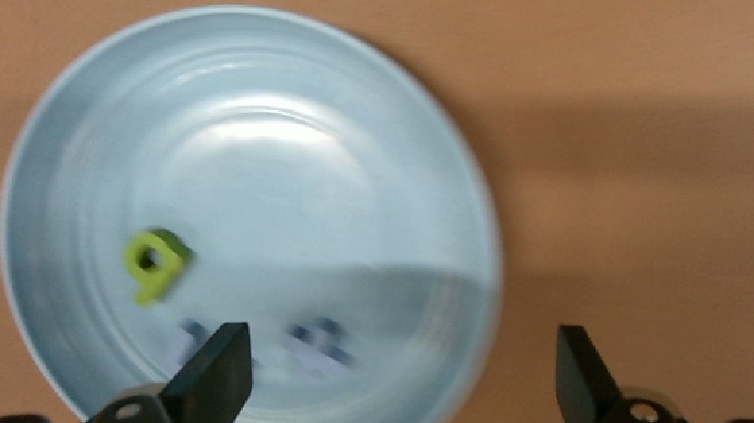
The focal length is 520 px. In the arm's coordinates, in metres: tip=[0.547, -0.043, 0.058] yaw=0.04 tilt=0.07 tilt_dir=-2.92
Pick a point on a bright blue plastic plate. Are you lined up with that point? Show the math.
Bright blue plastic plate: at (81, 151)
Spot straight below the gripper: (420, 291)
Error right in the picture ≈ -0.139 m
Error up in the picture ≈ 0.063 m
Picture right, in the arm's axes = (cos(yaw), sin(yaw)) = (cos(0.04), sin(0.04)) = (0.999, 0.040)
Picture up, in the arm's axes = (-sin(yaw), cos(yaw)) = (-0.040, 0.999)
Move = error right × picture right + error up × picture up = -0.139 × (0.999, 0.040) + 0.063 × (-0.040, 0.999) = (-0.141, 0.057) m
Goal = tip + move = (0.547, -0.043) + (-0.141, 0.057) = (0.406, 0.014) m
Length of the move = √((-0.141)² + 0.057²) = 0.152 m
Lined up (within 0.02 m)? 0.152 ≥ 0.02, so no
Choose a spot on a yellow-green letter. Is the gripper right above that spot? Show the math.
Yellow-green letter: at (155, 262)
Spot straight below the gripper: (420, 291)
Error right in the picture ≈ -0.116 m
Error up in the picture ≈ 0.013 m
Picture right, in the arm's axes = (cos(yaw), sin(yaw)) = (cos(0.04), sin(0.04)) = (0.999, 0.040)
Picture up, in the arm's axes = (-sin(yaw), cos(yaw)) = (-0.040, 0.999)
Move = error right × picture right + error up × picture up = -0.116 × (0.999, 0.040) + 0.013 × (-0.040, 0.999) = (-0.116, 0.008) m
Goal = tip + move = (0.547, -0.043) + (-0.116, 0.008) = (0.431, -0.035) m
Length of the move = √((-0.116)² + 0.008²) = 0.116 m
Lined up (within 0.02 m)? 0.116 ≥ 0.02, so no
